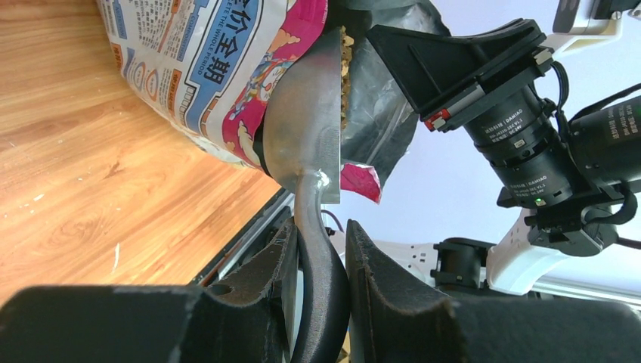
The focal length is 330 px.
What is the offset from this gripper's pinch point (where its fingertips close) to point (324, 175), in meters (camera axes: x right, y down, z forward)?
(0.001, -0.022, 0.007)

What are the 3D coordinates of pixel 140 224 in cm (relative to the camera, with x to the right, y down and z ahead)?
(-22.7, 4.9, 39.6)

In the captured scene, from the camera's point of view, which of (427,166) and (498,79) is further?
(427,166)

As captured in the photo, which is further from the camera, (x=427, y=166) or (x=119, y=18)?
(x=427, y=166)

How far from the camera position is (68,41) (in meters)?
0.304

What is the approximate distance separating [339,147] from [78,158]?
0.995 feet

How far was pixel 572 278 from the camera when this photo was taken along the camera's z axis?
0.800m

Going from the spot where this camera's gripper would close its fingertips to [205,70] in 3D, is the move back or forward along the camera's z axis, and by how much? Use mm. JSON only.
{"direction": "forward", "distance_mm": 62}

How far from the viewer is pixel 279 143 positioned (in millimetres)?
166

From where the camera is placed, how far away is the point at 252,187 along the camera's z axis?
62.2cm

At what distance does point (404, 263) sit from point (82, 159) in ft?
1.525

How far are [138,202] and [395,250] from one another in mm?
401

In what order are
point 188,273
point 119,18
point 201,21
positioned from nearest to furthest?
1. point 201,21
2. point 119,18
3. point 188,273

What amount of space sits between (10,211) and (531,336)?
0.379 meters

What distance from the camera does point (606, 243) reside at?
0.969 ft

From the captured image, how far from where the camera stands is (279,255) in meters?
0.097

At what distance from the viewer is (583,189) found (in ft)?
0.857

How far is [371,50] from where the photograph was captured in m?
0.278

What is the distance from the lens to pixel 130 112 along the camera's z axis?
0.370m

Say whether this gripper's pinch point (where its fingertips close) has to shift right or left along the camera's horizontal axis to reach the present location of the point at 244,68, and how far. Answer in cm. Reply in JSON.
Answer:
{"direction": "left", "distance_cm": 4.8}

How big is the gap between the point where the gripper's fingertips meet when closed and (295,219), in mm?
19

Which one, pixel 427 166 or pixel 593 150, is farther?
pixel 427 166

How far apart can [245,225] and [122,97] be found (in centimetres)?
31.5

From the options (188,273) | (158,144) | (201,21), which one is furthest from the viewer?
(188,273)

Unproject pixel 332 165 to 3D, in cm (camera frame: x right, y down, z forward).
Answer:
(0.3, -0.9, 15.7)

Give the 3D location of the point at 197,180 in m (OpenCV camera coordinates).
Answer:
(-0.191, -0.006, 0.482)

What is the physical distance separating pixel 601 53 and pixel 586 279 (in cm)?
52.5
